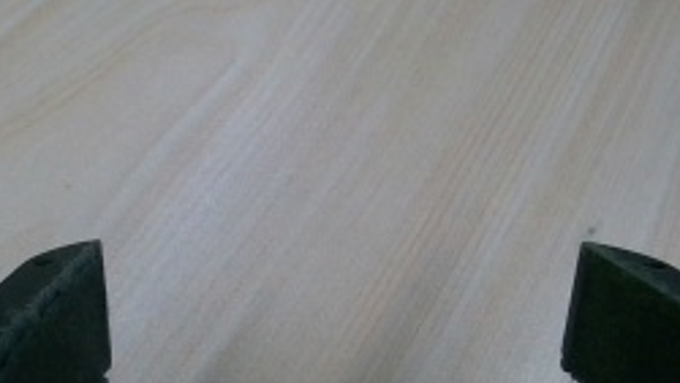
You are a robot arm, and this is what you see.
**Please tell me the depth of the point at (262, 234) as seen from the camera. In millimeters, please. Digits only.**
147

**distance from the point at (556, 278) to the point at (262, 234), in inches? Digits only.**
3.0

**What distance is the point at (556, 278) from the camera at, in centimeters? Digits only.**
15.4

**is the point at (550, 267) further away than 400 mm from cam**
No.

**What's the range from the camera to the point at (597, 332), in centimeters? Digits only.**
9.2

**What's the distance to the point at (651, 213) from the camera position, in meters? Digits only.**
0.168

